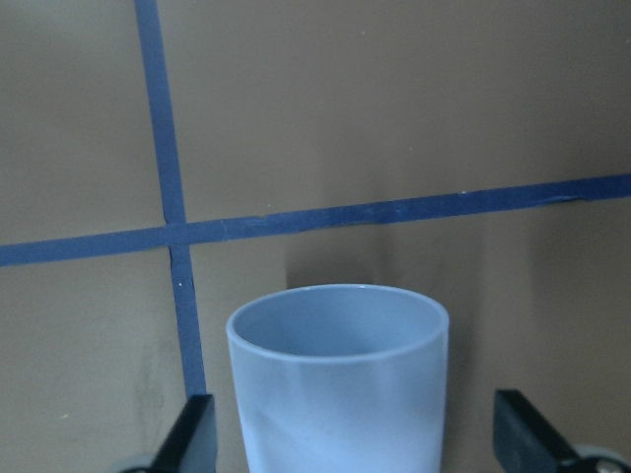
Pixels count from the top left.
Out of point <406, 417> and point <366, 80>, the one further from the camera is point <366, 80>.
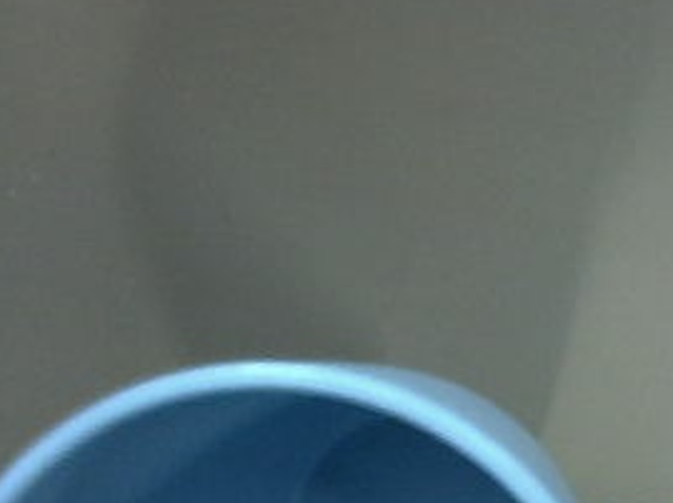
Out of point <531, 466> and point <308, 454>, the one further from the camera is point <308, 454>.
